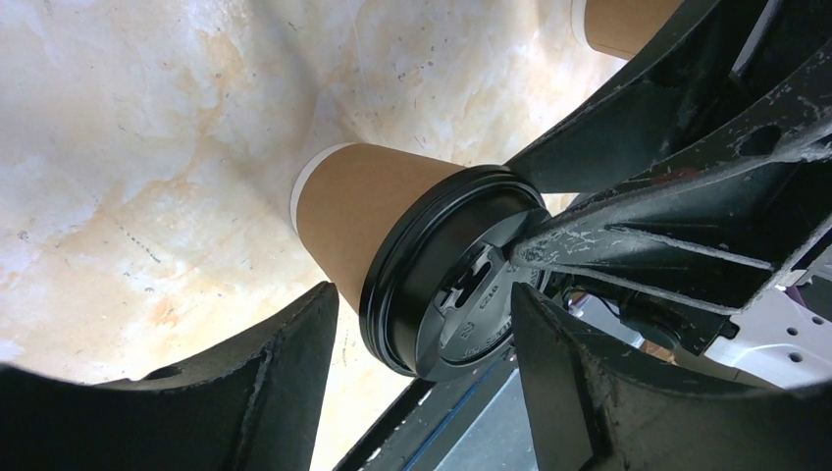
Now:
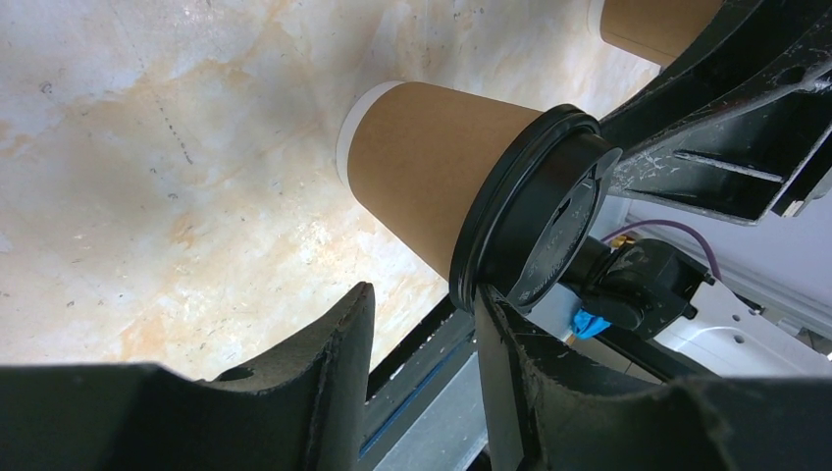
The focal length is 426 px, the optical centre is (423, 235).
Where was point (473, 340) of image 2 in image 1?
[509, 359]
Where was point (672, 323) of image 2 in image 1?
[713, 342]
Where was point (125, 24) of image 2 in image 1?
[74, 174]
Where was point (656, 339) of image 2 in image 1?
[707, 355]
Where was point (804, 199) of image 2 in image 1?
moved
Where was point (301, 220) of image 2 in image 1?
[279, 284]
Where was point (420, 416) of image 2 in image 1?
[463, 435]
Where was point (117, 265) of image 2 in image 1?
[113, 349]
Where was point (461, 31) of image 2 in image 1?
[411, 88]
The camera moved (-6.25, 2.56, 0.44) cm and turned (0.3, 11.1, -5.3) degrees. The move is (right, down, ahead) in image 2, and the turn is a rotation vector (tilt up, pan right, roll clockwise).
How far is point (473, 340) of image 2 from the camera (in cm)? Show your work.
In image 1: (509, 359)
Lens distortion: small
Corrected for the turn = (509, 359) rotated by (-0.3, -11.1, 5.3) degrees = (414, 363)
Disparity in x = 414 − 473 = -59 px
Pixels from centre = 414 − 423 = -9 px
Depth = (focal length × move right − pixels from centre × move ahead) ÷ disparity = (426 × (-6.25) − (-9) × 0.44) ÷ (-59) = (-2662.5 − (-3.96)) ÷ (-59) = -2658.54 ÷ (-59) = 45.1 cm
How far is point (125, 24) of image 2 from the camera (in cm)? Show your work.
In image 1: (74, 174)
Lens distortion: small
Corrected for the turn = (74, 174) rotated by (-0.3, -11.1, 5.3) degrees = (-82, 121)
Disparity in x = -82 − 125 = -207 px
Pixels from centre = -82 − 423 = -505 px
Depth = (focal length × move right − pixels from centre × move ahead) ÷ disparity = (426 × (-6.25) − (-505) × 0.44) ÷ (-207) = (-2662.5 − (-222.2)) ÷ (-207) = -2440.3 ÷ (-207) = 11.8 cm
